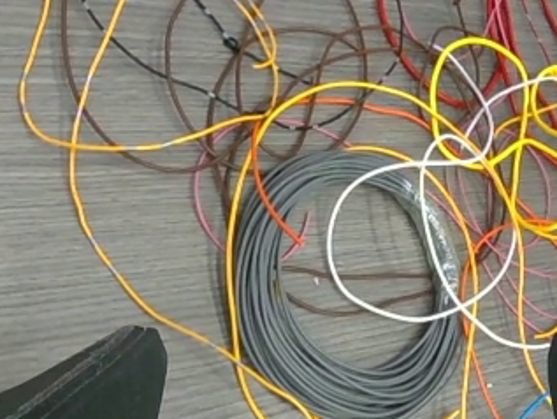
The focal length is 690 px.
Q: For this photo, is the spot at pixel (487, 36) or the spot at pixel (457, 326) closer to the camera? Reply in plain English.
A: The spot at pixel (457, 326).
Q: Estimate depth: the spot at pixel (78, 4). Reply in plain English.
A: I'd say 0.295 m.
Q: Depth of the spot at pixel (420, 354) from the viewer? Reply in plain English.
A: Roughly 0.308 m from the viewpoint.
Q: Estimate how far from the lens the spot at pixel (450, 379) is. Reply in plain English.
A: Maybe 0.317 m.
Q: So how far away from us is the spot at pixel (108, 286) in this picture? Reply in plain English.
A: I'd say 0.266 m.
Q: Estimate the camera's range to the spot at pixel (338, 356). Reply in plain English.
A: The depth is 0.296 m.
Q: Distance between the spot at pixel (450, 379) and the spot at pixel (487, 36) please
Reply in plain English.
A: approx 0.201 m
